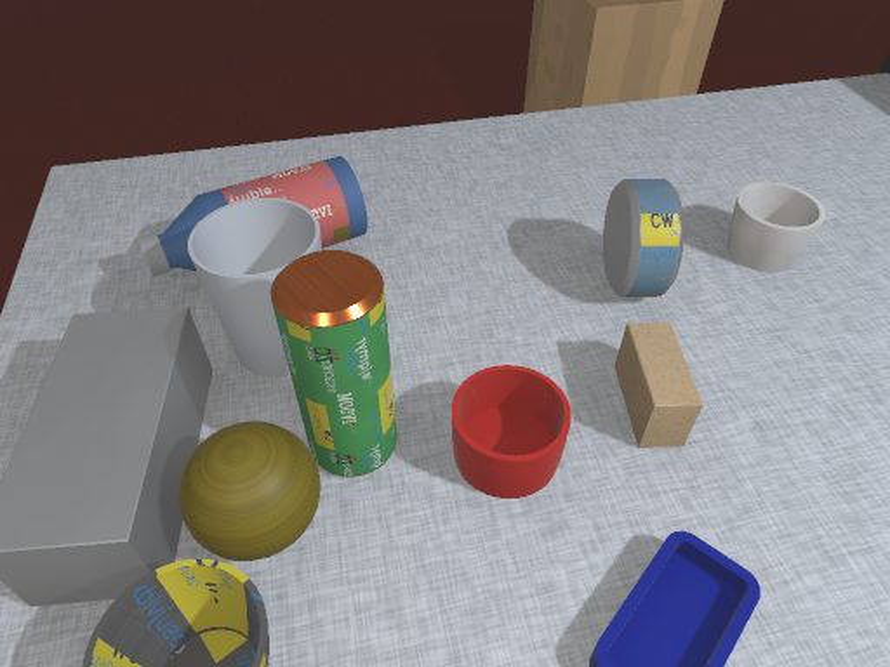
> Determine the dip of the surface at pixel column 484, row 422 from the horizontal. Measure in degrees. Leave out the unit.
1
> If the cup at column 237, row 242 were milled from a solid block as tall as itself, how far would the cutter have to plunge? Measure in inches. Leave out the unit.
3.6
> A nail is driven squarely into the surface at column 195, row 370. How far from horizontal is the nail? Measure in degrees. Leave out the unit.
0
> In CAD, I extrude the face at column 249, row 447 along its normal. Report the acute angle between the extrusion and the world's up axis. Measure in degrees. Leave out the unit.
10
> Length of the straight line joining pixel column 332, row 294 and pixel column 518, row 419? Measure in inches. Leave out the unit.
6.4
